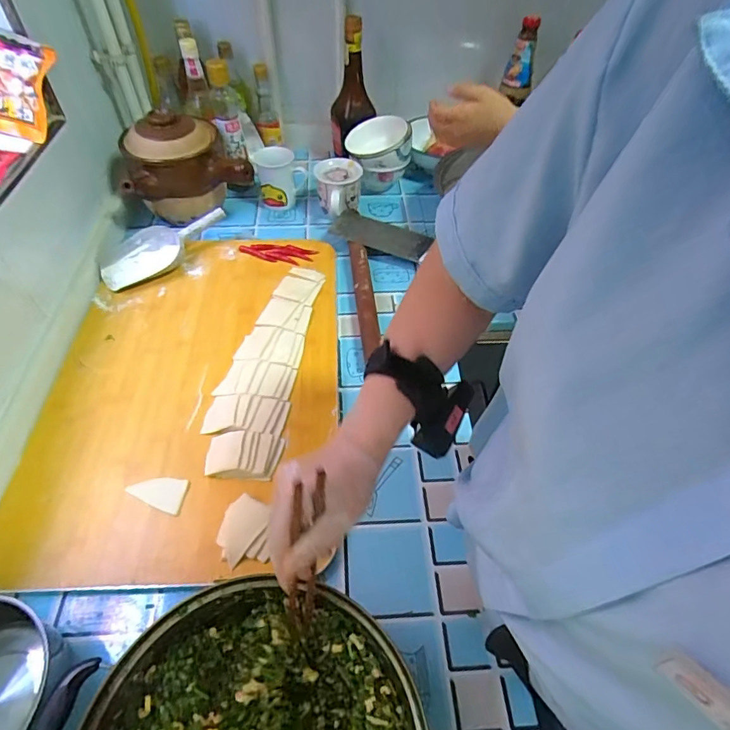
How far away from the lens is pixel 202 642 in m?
0.440

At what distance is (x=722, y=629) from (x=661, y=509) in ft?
0.132

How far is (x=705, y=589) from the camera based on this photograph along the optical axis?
0.532ft

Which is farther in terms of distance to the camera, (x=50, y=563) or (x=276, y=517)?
(x=50, y=563)

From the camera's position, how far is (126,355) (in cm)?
67.0

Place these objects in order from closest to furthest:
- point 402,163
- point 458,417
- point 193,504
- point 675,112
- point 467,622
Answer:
point 675,112
point 458,417
point 467,622
point 193,504
point 402,163

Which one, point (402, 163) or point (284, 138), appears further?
point (284, 138)

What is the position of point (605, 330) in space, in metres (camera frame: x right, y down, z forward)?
(0.100, -0.014, 0.194)

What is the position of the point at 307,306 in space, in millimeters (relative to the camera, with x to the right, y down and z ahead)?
(-91, -92, 738)

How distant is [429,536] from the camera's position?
53.7 cm

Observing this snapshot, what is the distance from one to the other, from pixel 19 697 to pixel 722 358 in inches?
24.73

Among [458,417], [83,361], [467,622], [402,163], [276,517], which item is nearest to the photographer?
[276,517]

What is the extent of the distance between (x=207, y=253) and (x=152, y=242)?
0.294 ft

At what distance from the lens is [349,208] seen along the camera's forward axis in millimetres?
888

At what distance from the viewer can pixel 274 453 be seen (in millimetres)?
581

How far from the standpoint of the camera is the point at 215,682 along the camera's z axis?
43.1 cm

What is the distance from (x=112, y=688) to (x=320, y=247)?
2.207 ft

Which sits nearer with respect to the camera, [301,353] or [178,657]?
[178,657]

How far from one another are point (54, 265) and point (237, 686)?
0.835 m

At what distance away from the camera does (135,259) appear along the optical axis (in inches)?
31.29

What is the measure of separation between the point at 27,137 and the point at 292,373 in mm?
497

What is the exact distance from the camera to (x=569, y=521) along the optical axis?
0.201 meters

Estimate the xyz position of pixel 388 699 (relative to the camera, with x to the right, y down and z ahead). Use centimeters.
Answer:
(2.0, 29.2, 40.7)
